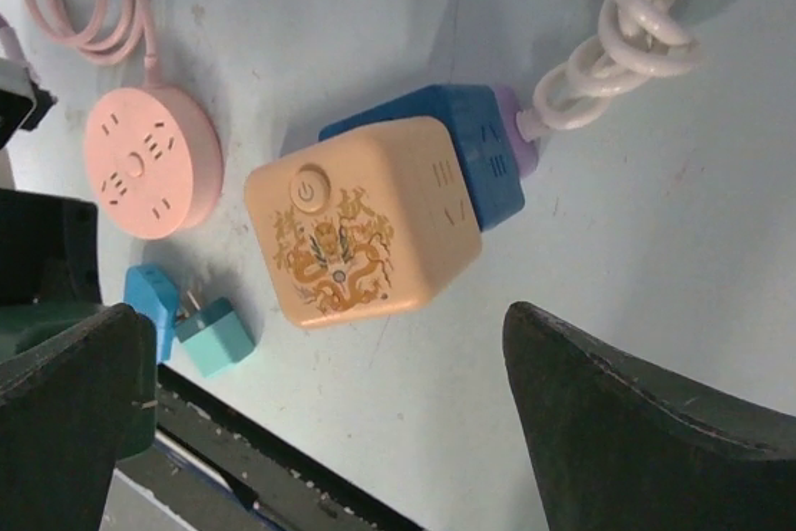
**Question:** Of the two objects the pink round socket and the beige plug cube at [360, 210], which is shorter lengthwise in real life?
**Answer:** beige plug cube

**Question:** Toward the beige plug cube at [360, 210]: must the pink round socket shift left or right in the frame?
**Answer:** right

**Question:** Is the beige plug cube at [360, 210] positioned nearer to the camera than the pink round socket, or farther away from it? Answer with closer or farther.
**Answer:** closer

